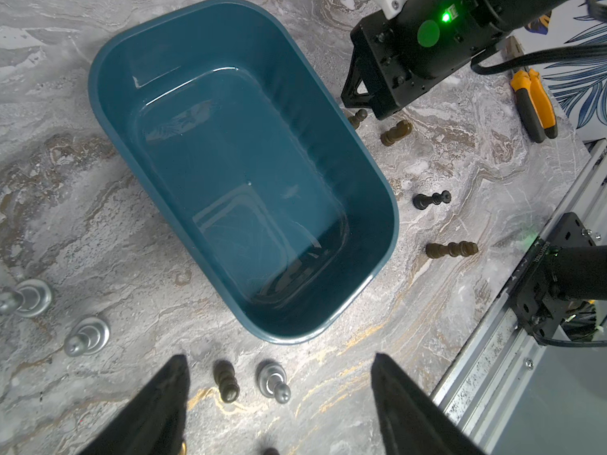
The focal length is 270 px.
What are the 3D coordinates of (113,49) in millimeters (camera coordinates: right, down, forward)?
(-127, -112, 168)

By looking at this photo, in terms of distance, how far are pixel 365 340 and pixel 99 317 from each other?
0.237 metres

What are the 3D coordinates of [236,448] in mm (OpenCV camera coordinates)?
(-56, 168, 224)

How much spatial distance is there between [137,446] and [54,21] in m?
0.314

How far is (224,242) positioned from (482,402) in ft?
1.082

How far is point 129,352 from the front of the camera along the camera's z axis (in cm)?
20.3

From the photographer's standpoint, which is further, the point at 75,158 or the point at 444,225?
the point at 444,225

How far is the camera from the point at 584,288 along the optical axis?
35.9 cm

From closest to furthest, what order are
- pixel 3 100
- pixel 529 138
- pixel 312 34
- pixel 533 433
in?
1. pixel 3 100
2. pixel 312 34
3. pixel 533 433
4. pixel 529 138

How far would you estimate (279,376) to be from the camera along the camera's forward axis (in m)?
0.233

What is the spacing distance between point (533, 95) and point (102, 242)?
60.1 centimetres

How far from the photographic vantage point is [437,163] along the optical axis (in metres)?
0.359

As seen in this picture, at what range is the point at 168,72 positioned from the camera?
0.224m

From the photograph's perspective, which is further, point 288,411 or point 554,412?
point 554,412

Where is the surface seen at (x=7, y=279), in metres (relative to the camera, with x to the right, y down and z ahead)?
(-0.213, 0.035, 0.180)

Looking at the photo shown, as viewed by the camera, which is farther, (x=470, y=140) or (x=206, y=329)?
(x=470, y=140)

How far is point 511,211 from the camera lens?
39.9 centimetres

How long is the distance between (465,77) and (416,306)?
322 mm

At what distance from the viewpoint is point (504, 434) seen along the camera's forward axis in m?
0.327

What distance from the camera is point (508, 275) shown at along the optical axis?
0.378 meters

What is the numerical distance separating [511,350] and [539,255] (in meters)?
0.132

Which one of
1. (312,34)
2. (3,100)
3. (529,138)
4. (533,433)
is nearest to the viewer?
(3,100)

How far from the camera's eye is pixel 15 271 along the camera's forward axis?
18.2cm
